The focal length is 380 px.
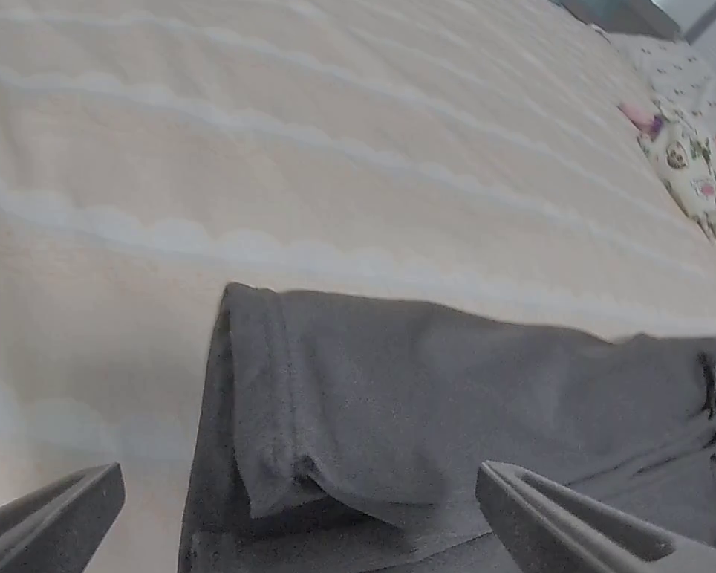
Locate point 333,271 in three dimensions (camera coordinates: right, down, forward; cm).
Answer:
(-1.0, -0.6, 16.1)

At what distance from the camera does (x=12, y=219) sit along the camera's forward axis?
106 mm

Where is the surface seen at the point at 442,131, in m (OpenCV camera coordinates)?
(0.061, -0.107, 0.258)

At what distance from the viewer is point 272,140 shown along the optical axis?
0.179m

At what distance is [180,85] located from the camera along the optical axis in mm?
168

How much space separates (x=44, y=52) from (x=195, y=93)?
8.8cm

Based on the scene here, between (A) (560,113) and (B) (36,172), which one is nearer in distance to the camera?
(B) (36,172)

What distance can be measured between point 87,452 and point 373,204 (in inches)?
6.32

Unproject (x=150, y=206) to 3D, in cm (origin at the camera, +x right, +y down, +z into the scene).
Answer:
(-8.1, -3.2, 13.6)

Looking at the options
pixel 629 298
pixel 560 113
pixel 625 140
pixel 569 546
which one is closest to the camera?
pixel 569 546

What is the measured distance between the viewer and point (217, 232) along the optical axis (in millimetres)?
145

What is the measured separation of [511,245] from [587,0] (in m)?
1.931

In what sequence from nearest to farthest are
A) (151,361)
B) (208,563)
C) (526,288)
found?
(208,563) → (151,361) → (526,288)

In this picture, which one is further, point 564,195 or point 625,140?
point 625,140

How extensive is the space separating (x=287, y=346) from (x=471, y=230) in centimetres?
13.9

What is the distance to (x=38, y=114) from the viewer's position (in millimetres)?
125

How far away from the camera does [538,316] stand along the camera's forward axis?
216 mm

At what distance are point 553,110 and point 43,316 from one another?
19.74 inches

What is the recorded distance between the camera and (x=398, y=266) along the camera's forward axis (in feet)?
0.591

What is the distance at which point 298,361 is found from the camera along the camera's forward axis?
124mm

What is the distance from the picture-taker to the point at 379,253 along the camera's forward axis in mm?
178

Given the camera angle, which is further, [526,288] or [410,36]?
[410,36]

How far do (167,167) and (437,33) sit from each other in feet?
1.146
